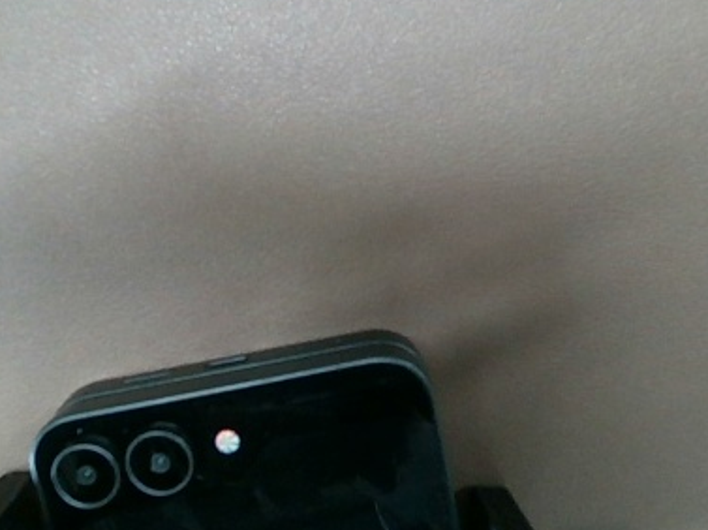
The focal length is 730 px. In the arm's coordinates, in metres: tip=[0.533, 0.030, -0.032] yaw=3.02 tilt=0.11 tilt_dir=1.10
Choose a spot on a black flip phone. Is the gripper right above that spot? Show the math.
Black flip phone: pixel (258, 514)
Where the gripper would land: (255, 495)
Gap right in the image ≈ 0.005 m
Gap up in the image ≈ 0.020 m (as if seen from straight overhead; perspective puts the point's pixel below the landing spot)
Image right, in the arm's axes = (cos(yaw), sin(yaw)) = (cos(3.02), sin(3.02)) = (-0.993, 0.121)
Image up, in the arm's axes = (-sin(yaw), cos(yaw)) = (-0.121, -0.993)
Move = gap right × image right + gap up × image up = 0.005 × (-0.993, 0.121) + 0.020 × (-0.121, -0.993) = (-0.007, -0.019) m
Target = tip + move = (0.533, 0.030) + (-0.007, -0.019) = (0.526, 0.011) m
Distance to move = √((-0.007)² + (-0.019)²) = 0.02025 m
Lined up (within 0.02 m)? 0.02025 ≥ 0.02, so no
